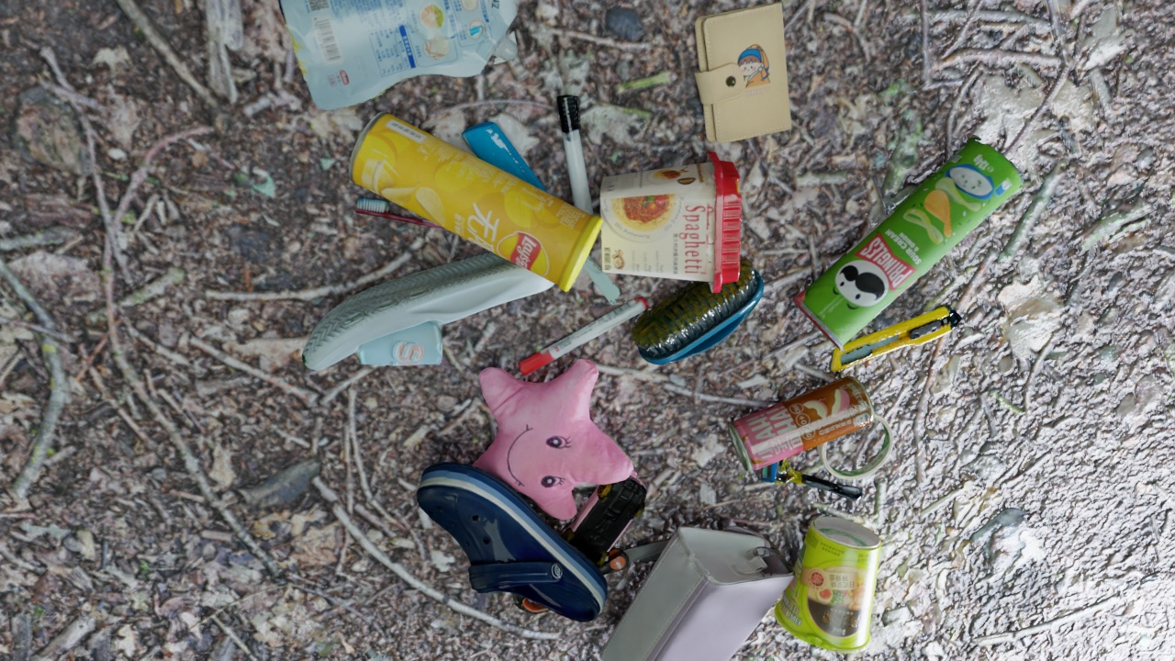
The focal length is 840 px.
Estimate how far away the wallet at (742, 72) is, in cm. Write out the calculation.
Opposite edges: (743, 8), (742, 139)
True span across the line of sight ~ 12.1 cm
Apparent span = sqrt((743 - 742)**2 + (139 - 8)**2) = 131 px
Depth = focal length * true span / apparent span = 840 * 12.1 / 131 = 77.6 cm
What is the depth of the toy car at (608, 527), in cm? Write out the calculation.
Opposite edges: (635, 478), (583, 554)
True span across the line of sight ~ 10.1 cm
Apparent span = sqrt((635 - 583)**2 + (554 - 478)**2) = 92 px
Depth = focal length * true span / apparent span = 840 * 10.1 / 92 = 92.2 cm
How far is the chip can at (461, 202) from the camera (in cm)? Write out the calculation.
Opposite edges: (357, 141), (587, 258)
True span across the line of sight ~ 22.4 cm
Apparent span = sqrt((587 - 357)**2 + (258 - 141)**2) = 258 px
Depth = focal length * true span / apparent span = 840 * 22.4 / 258 = 72.9 cm
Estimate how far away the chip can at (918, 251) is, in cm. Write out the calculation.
Opposite edges: (816, 328), (1004, 157)
True span across the line of sight ~ 25.3 cm
Apparent span = sqrt((1004 - 816)**2 + (328 - 157)**2) = 254 px
Depth = focal length * true span / apparent span = 840 * 25.3 / 254 = 83.7 cm
